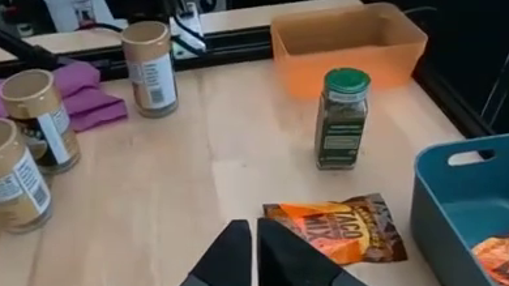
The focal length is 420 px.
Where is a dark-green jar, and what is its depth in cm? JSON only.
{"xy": [342, 109], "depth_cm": 41.6}
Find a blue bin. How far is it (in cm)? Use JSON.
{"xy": [478, 199], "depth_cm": 41.4}
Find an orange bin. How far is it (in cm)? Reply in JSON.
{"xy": [362, 37], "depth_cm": 65.7}
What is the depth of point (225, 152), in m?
0.510
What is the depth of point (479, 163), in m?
0.392
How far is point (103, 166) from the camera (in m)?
0.508
